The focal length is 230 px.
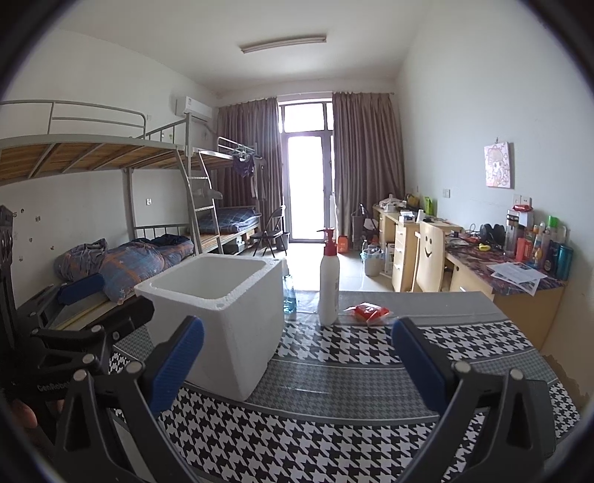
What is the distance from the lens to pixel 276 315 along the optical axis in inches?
14.41

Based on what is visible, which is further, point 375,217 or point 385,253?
point 375,217

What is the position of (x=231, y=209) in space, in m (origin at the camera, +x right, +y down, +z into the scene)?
(-1.177, -0.772, 3.870)

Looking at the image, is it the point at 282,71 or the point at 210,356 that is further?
the point at 282,71

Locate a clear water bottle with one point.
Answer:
(290,297)

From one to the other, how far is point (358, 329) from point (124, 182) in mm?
2848

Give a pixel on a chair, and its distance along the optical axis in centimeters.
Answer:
(430, 256), 110.1 centimeters

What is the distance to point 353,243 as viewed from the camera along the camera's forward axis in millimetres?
3491

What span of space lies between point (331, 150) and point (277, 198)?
4.197 ft

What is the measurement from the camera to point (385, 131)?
10.750ft

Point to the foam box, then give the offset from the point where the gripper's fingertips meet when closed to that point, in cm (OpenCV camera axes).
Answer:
[222, 319], offset (-8.0, 3.3, 9.3)

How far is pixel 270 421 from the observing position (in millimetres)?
237

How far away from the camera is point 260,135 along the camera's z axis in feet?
11.999

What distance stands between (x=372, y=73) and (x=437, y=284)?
147.25 inches

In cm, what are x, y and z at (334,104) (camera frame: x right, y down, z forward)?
(63.5, -256.6, 330.2)

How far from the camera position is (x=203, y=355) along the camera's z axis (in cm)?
25.1

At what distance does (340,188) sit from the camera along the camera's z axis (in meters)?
3.676

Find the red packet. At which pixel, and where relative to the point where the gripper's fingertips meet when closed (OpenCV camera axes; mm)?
(367, 311), offset (148, 89, 332)

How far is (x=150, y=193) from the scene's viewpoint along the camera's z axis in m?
2.473

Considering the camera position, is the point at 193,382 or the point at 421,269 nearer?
the point at 193,382
